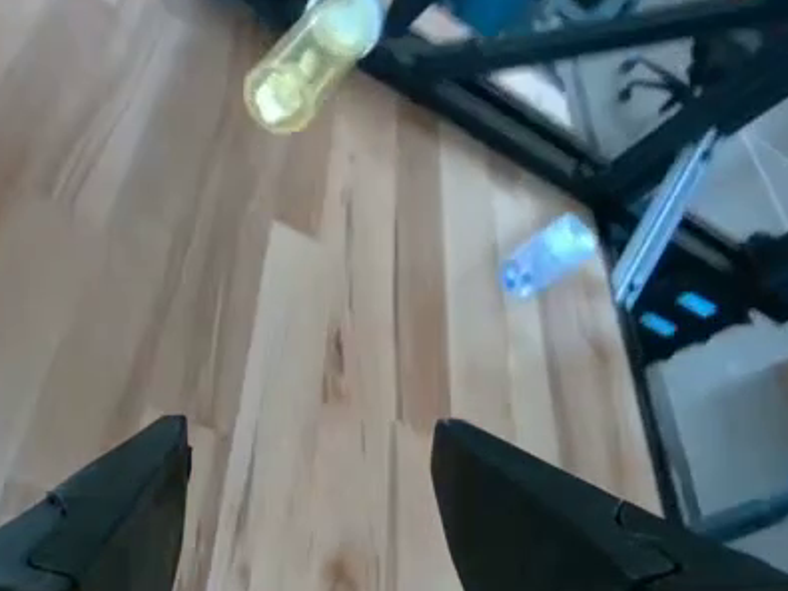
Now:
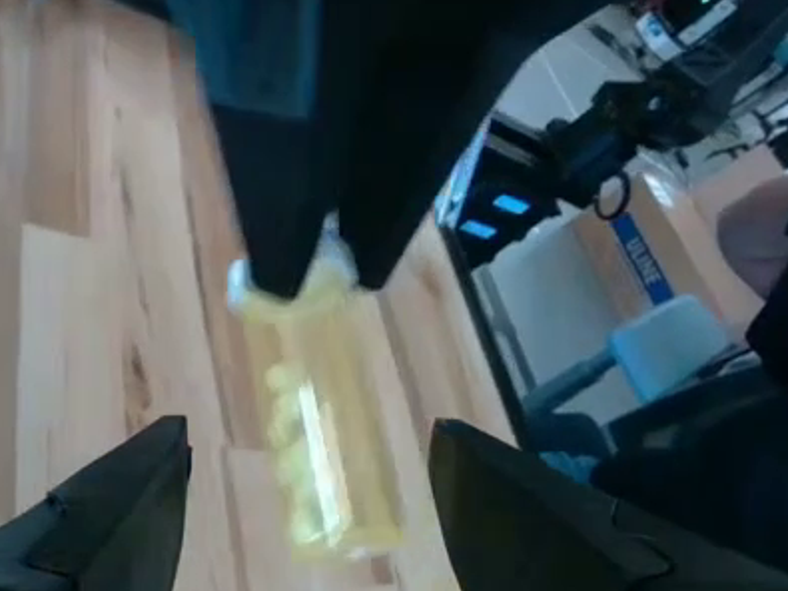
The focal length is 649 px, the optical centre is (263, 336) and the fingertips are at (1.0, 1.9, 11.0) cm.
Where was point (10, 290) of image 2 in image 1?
[257, 263]
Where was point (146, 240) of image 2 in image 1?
[359, 254]
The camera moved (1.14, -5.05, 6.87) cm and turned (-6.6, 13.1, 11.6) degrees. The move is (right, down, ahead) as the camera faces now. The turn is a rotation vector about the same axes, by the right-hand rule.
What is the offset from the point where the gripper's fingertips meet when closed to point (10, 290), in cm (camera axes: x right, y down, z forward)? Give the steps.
Same point in image 1: (257, 263)
Lens distortion: small
With the camera's turn undone = (257, 263) rotated by (6.6, -13.1, -11.6) degrees = (81, 201)
Shift in y = 201 - 290 = -89 px
Pixels from centre = 201 - 336 = -135 px
Depth = (focal length × move down - pixels from centre × move ahead) / shift = (649 × (-5.05) - (-135) × 6.87) / (-89) = (-3277.45 - (-927.45)) / (-89) = -2350 / (-89) = 26.4 cm
Right of the camera = (x - centre x) × depth / focal length = (10 - 263) × 26.4 / 649 = -10.3 cm
Down from the camera = (y - centre y) × depth / focal length = (290 - 336) × 26.4 / 649 = -1.9 cm
From the fingertips = (right, down, depth) - fingertips = (-10.3, -1.9, 26.4) - (1.0, 1.9, 11.0) = (-11.3, -3.8, 15.4) cm
Would the fingertips close on that exact spot? no
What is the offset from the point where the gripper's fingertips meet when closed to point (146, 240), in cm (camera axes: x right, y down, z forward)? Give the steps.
Same point in image 1: (359, 254)
Lens distortion: small
With the camera's turn undone = (359, 254) rotated by (6.6, -13.1, -11.6) degrees = (185, 174)
Shift in y = 174 - 240 = -66 px
Pixels from centre = 174 - 336 = -162 px
Depth = (focal length × move down - pixels from centre × move ahead) / shift = (649 × (-5.05) - (-162) × 6.87) / (-66) = (-3277.45 - (-1112.94)) / (-66) = -2164.51 / (-66) = 32.8 cm
Right of the camera = (x - centre x) × depth / focal length = (146 - 263) × 32.8 / 649 = -5.9 cm
Down from the camera = (y - centre y) × depth / focal length = (240 - 336) × 32.8 / 649 = -4.9 cm
From the fingertips = (right, down, depth) - fingertips = (-5.9, -4.9, 32.8) - (1.0, 1.9, 11.0) = (-6.9, -6.8, 21.8) cm
Would the fingertips close on that exact spot? no
